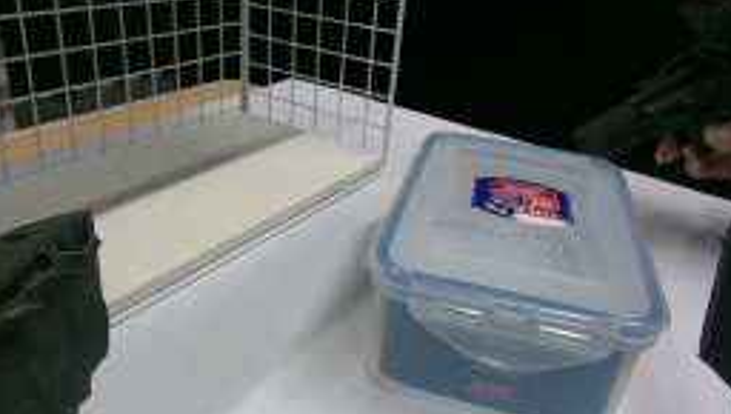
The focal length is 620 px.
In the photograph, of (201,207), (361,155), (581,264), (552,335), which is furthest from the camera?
(361,155)

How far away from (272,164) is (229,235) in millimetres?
113

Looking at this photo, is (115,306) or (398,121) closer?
(115,306)

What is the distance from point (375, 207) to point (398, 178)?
64 millimetres

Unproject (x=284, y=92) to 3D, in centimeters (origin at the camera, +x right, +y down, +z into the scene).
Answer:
(-9.4, -13.0, 70.9)

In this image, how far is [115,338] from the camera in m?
0.300

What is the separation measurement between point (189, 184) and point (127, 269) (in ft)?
0.366

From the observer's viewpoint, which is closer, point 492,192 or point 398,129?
point 492,192

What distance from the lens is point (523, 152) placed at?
40.7cm

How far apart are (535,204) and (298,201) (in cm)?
16.1

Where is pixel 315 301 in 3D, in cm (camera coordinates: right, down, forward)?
(-2.8, 5.3, 34.7)

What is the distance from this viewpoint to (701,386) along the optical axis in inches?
12.36

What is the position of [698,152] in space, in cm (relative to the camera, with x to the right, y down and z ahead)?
(22.6, -3.7, 42.8)

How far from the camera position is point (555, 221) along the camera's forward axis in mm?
326

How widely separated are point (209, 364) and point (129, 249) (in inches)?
3.80

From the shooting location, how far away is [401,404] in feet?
0.926

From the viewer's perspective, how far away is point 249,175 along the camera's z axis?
1.483 ft

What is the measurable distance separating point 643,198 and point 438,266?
0.324m

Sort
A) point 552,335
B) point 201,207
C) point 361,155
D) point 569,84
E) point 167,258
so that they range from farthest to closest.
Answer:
point 569,84 → point 361,155 → point 201,207 → point 167,258 → point 552,335

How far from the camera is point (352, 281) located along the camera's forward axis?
369 mm

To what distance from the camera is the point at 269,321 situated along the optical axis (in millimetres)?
327

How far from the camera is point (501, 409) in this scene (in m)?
0.281

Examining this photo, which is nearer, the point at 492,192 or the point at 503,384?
the point at 503,384
